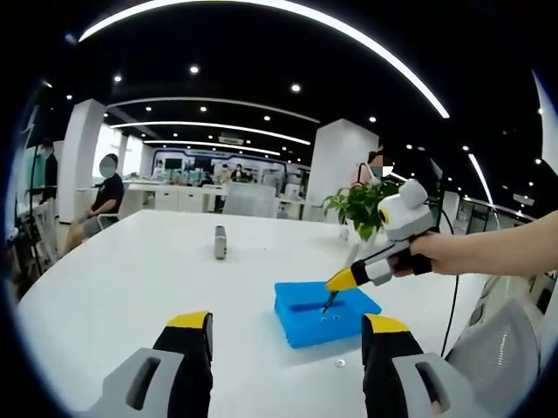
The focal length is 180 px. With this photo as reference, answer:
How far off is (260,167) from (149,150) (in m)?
4.13

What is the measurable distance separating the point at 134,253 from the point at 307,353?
51.0 centimetres

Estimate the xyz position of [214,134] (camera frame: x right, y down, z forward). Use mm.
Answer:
(-2249, -2748, 4673)

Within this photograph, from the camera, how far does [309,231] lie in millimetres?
1030

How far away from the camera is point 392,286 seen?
48.1 centimetres

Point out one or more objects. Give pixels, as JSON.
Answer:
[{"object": "container", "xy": [307, 323]}]

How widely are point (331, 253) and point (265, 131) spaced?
483.2 cm

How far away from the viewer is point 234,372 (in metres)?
0.17

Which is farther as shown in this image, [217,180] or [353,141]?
[217,180]

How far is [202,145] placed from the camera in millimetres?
4710

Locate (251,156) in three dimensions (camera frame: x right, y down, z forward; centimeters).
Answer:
(-107.6, -199.6, 489.4)

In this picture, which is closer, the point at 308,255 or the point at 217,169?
the point at 308,255

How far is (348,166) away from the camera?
307.0 centimetres

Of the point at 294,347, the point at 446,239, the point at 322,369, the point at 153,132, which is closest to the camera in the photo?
the point at 446,239

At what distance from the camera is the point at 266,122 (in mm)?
4175

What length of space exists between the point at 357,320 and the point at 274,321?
0.14m

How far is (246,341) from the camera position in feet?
0.77

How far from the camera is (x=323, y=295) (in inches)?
14.10
